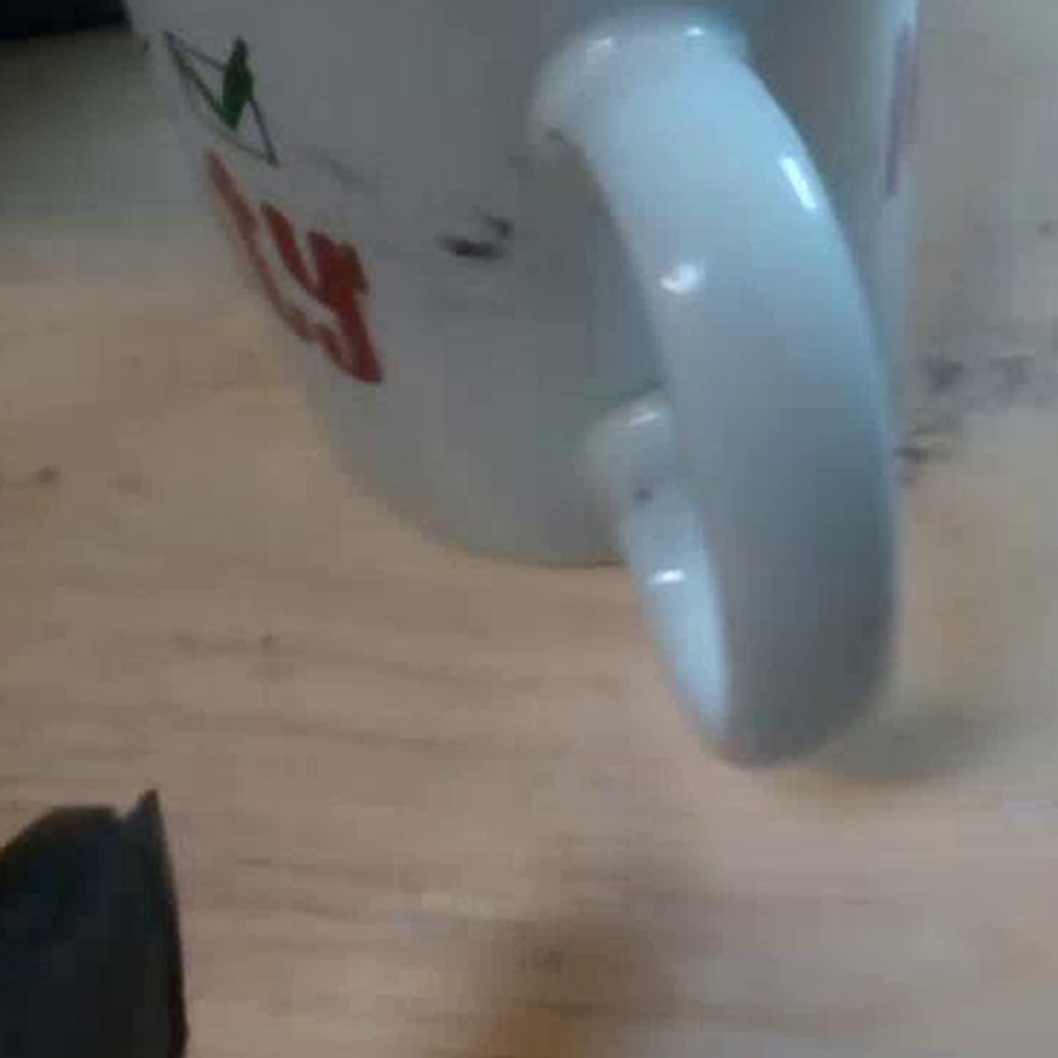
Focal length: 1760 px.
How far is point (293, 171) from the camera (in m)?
0.16
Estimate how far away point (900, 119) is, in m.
0.19
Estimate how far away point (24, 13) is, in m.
0.28
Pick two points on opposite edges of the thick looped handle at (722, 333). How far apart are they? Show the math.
Physical size ≈ 6.5 cm
Opposite edges: (678, 17), (783, 758)
Size in the image = sqrt((783 - 678)^2 + (758 - 17)^2) = 748 px
